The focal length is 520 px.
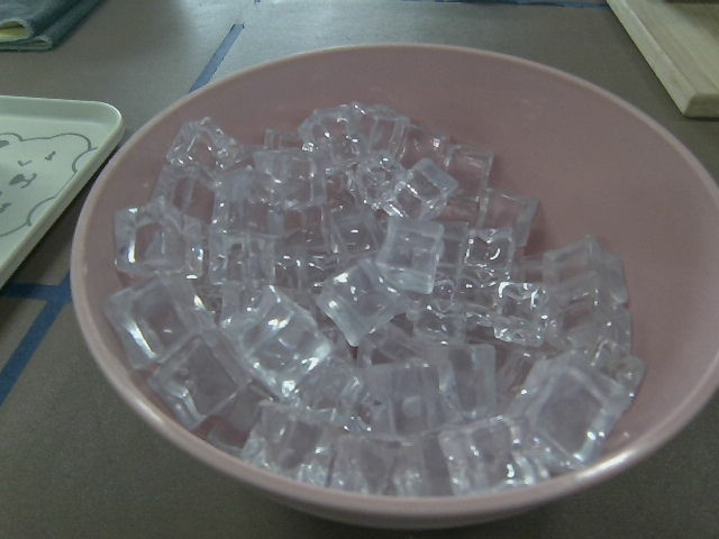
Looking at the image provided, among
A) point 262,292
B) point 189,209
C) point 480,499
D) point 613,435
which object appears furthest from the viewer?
point 189,209

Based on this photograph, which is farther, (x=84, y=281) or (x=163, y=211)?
(x=163, y=211)

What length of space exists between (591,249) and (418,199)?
0.224ft

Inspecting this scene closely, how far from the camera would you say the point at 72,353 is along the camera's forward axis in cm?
24.4

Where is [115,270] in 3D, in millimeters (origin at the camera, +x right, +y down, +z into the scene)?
(-76, -1, 161)

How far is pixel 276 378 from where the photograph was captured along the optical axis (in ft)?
0.516

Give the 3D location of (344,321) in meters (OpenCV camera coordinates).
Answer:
(-0.005, 0.017, 0.181)

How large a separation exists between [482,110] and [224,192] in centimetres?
12.1

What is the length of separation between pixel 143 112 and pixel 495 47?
288 mm

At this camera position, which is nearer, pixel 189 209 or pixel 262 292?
pixel 262 292

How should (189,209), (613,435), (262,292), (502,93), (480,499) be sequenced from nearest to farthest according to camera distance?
(480,499) < (613,435) < (262,292) < (189,209) < (502,93)

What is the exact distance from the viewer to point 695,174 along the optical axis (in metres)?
0.178

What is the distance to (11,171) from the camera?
1.096 ft

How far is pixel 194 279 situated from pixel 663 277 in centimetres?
16.3

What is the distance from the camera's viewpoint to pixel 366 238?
0.696 ft

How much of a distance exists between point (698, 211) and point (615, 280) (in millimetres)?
34

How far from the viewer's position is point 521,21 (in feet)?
1.544

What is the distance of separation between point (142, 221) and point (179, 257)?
1.7 cm

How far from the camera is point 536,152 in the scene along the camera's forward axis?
23.1 cm

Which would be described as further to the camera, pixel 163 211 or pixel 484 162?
pixel 484 162

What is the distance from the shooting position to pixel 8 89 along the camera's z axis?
0.410 metres

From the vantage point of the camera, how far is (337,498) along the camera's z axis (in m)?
0.105

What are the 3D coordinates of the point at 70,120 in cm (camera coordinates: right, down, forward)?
(-20.6, -10.8, 37.1)
